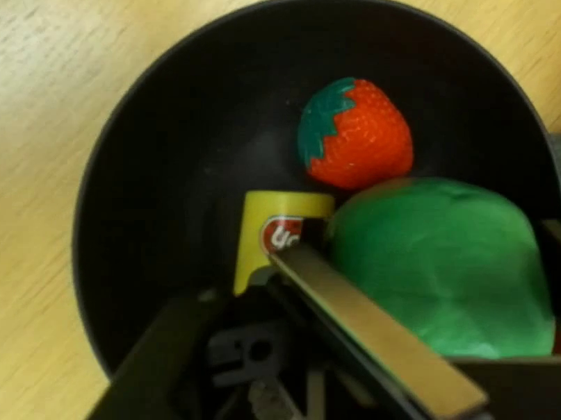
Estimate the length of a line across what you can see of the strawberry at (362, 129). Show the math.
Real size ≈ 4.4 cm
Edges: (299, 150), (403, 117)
Size in the image = √((403 - 299)² + (150 - 117)²) = 109 px
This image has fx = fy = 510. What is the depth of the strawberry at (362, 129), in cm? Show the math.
Depth = focal length · real size / size in the image = 510 · 4.4 / 109 = 20.6 cm
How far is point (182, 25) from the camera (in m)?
0.219
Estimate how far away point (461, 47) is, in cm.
17.6
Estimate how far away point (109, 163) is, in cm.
16.6
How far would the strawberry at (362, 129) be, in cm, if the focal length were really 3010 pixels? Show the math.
Depth = focal length · real size / size in the image = 3010 · 4.4 / 109 = 121.5 cm
